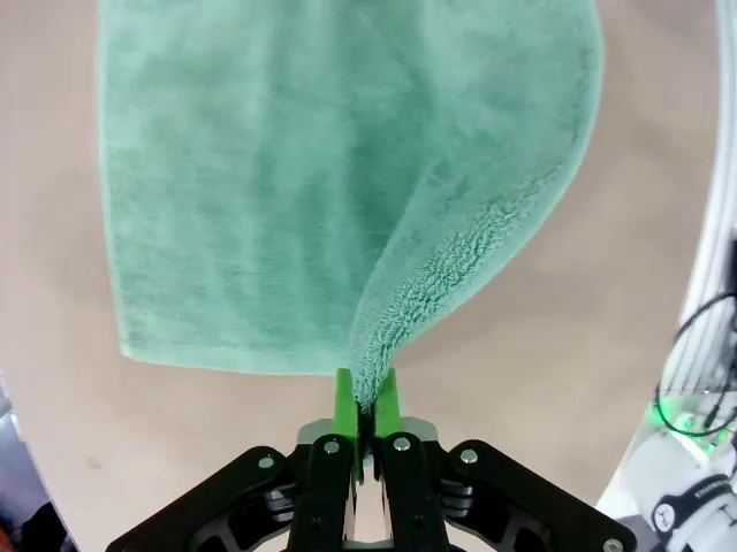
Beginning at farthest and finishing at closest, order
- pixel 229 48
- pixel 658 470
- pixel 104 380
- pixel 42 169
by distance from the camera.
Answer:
pixel 658 470 → pixel 104 380 → pixel 42 169 → pixel 229 48

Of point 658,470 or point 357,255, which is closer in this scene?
point 357,255

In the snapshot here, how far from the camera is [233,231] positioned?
24.6cm

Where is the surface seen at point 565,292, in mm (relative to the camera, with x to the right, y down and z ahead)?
(132, 6, 257)

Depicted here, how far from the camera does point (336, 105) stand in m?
0.22

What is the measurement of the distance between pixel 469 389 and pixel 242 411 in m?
0.17

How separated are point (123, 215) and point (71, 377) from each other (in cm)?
16.0

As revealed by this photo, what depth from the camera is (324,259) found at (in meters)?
0.25

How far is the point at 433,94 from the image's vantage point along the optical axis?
0.715 ft

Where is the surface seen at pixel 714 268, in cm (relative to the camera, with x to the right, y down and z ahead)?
(43.5, -1.9, 39.4)

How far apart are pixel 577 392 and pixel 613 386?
0.108 feet

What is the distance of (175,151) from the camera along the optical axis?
230 millimetres

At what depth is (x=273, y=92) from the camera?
219 millimetres

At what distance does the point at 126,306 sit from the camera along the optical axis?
0.26m

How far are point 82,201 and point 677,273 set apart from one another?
1.419 ft

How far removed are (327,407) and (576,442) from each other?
0.677ft

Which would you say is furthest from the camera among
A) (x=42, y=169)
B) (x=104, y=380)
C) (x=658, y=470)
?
(x=658, y=470)

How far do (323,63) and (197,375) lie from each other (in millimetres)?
225

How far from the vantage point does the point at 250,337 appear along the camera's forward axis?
270 millimetres

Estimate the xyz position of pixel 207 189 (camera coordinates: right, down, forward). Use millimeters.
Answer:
(-97, -58, 238)

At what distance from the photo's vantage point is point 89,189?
23.6 centimetres

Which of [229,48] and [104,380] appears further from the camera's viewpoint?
[104,380]

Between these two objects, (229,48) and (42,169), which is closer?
(229,48)
